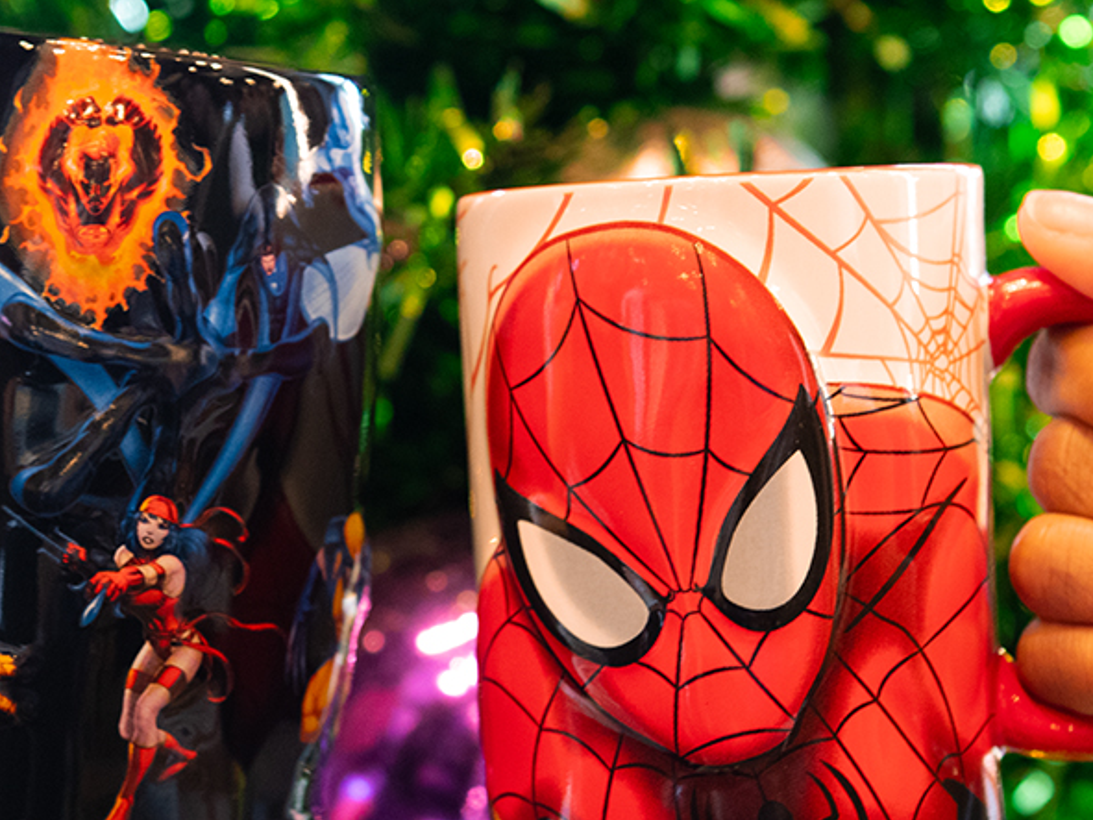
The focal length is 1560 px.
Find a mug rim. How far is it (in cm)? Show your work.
Position in the image: (733, 178)
Edges: (455, 204), (977, 167)
Apparent span = sqrt((977 - 455)^2 + (204 - 167)^2) = 523 px
True span ≈ 9.3 cm
Distance from the camera = focal length * true span / apparent span = 1560 * 9.3 / 523 = 27.7 cm
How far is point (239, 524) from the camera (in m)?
0.270
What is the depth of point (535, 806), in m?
0.286
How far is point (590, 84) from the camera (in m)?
0.414
